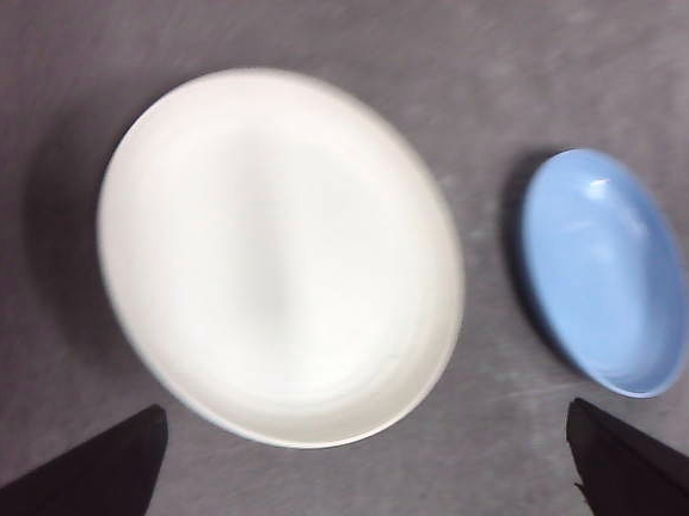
The remaining forward travel before the fingers are even with the blue plate seen at x=601, y=251 is 336 millimeters.
Relative to the end effector, the blue plate seen at x=601, y=251 falls on the right.
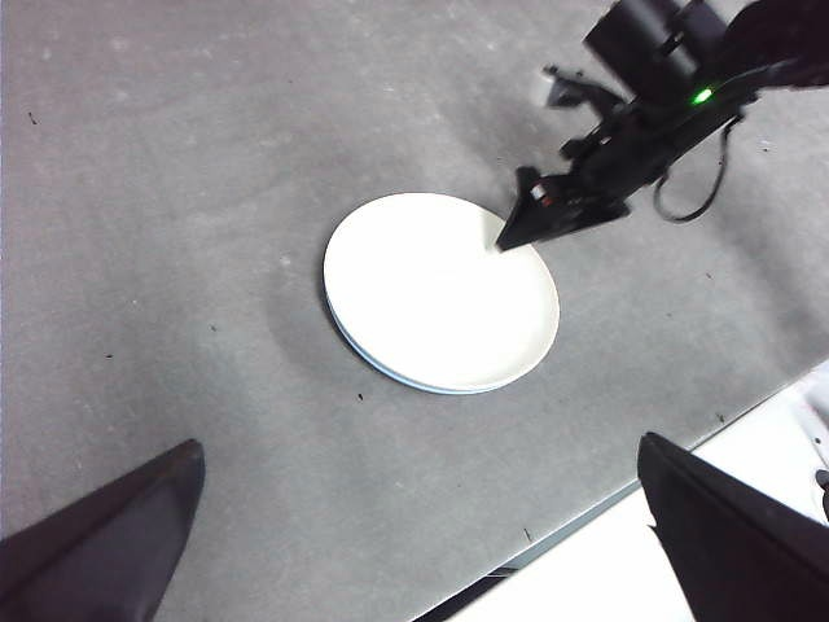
The remaining forward travel before the fingers are even with the white plate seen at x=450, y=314 is 363 millimeters.
Relative to the end effector, the white plate falls on the right.
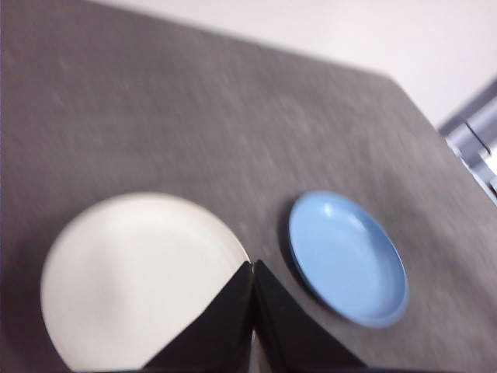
The remaining forward travel before the fingers are even with the white plate seen at x=140, y=263 is 203 millimeters.
Relative to the end effector, the white plate seen at x=140, y=263 falls on the left.
